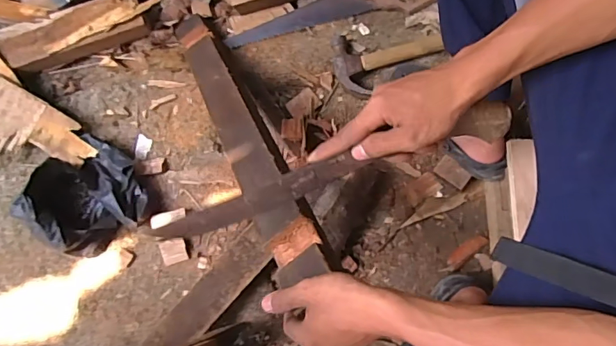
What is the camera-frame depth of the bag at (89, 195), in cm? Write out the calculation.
Edges: (32, 231), (134, 160)
Actual size across the view ≈ 20.0 cm
Size in pixels = √((134 - 32)² + (231 - 160)²) = 124 px
Focal length ≈ 460 px
Distance = focal length · actual size / size in pixels = 460 · 20.0 / 124 = 74.2 cm
